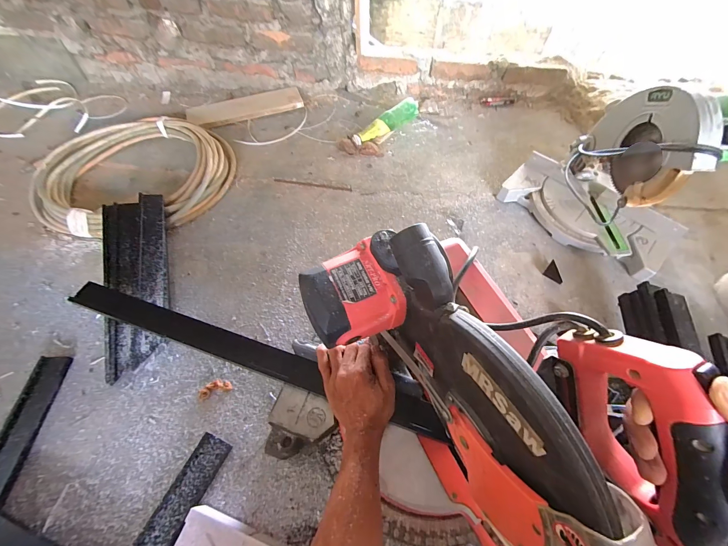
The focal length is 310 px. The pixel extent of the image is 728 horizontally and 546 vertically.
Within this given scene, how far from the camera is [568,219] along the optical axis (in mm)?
723

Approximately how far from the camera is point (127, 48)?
94.6 centimetres

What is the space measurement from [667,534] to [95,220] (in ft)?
3.262

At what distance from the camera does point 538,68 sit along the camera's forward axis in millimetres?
945

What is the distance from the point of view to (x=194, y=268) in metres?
0.685

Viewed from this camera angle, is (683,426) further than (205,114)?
No

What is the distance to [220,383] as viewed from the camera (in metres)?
0.552

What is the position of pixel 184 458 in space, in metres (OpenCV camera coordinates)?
(-0.283, 0.292, 0.494)

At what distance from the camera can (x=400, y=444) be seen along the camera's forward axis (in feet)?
1.481

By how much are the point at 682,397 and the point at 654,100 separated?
61.9 cm

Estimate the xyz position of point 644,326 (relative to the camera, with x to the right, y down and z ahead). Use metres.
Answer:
(0.504, 0.097, 0.564)

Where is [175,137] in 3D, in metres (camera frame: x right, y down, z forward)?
(-0.521, -0.375, 0.868)

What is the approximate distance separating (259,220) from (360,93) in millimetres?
594

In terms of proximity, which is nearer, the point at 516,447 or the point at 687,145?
the point at 516,447

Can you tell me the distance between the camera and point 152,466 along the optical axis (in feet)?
1.605

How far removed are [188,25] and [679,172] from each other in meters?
1.229

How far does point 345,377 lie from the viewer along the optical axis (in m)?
0.419

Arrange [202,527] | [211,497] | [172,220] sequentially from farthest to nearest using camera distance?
[172,220] → [211,497] → [202,527]

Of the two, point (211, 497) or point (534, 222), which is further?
point (534, 222)

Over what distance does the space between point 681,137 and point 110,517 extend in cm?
106.4

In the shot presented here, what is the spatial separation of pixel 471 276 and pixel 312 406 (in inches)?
11.88

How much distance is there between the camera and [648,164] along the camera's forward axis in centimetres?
59.2

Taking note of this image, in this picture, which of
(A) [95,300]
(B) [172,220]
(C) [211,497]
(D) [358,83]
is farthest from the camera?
(D) [358,83]
